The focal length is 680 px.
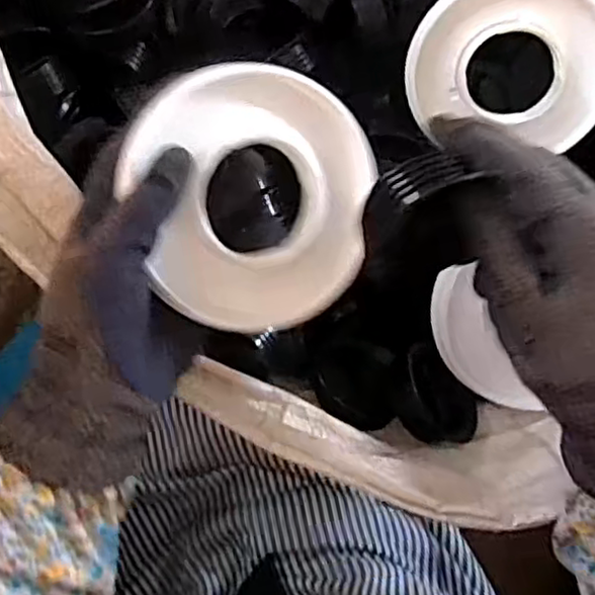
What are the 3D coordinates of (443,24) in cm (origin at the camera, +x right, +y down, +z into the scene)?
(9.5, -18.5, 44.6)

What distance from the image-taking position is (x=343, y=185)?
14.12 inches

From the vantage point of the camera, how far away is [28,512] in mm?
293

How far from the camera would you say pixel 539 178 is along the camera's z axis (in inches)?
11.28

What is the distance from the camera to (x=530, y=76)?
0.47 m

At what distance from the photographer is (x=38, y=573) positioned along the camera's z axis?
29.8 cm

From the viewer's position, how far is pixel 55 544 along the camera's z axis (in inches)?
11.84

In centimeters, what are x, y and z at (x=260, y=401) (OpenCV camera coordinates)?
(-2.4, 5.6, 41.0)

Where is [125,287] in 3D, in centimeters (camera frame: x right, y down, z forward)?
(-7.6, -0.6, 29.2)

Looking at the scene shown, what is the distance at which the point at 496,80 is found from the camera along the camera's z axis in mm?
486

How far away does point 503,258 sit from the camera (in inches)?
11.84

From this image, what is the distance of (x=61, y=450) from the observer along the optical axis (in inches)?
11.50
